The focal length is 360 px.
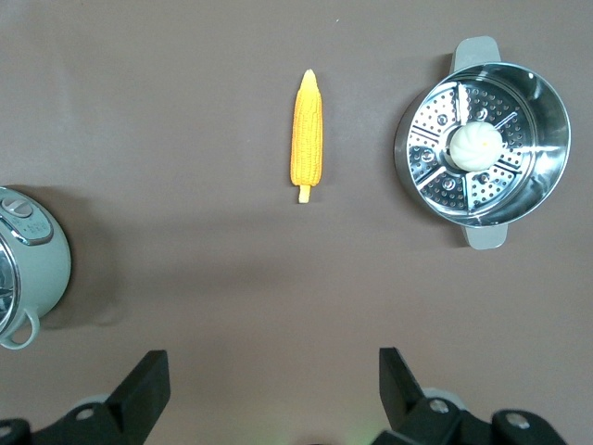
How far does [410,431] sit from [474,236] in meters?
0.526

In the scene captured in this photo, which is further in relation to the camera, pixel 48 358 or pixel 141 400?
pixel 48 358

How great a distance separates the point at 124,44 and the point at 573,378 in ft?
3.232

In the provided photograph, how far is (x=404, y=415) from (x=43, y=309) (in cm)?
64.2

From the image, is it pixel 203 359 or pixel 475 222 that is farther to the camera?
pixel 203 359

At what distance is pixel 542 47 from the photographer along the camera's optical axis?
0.564m

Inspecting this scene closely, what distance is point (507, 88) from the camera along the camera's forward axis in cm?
56.7

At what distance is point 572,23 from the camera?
0.557 meters

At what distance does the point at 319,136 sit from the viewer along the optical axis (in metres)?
0.561

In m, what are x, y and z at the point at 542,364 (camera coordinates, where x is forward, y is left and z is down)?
(0.657, -0.451, 0.261)

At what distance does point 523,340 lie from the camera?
2.132ft

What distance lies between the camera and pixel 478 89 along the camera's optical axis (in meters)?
0.576

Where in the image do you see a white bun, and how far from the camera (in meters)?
[474, 146], 0.551 meters

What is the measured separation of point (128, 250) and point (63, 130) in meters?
0.230

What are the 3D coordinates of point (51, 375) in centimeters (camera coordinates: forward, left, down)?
(68.1, 47.4, 29.2)

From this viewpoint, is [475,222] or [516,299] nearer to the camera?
[475,222]

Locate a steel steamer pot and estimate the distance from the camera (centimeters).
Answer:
(548, 102), 53.3 centimeters

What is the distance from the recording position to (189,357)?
0.669 m

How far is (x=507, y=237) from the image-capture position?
2.026 feet
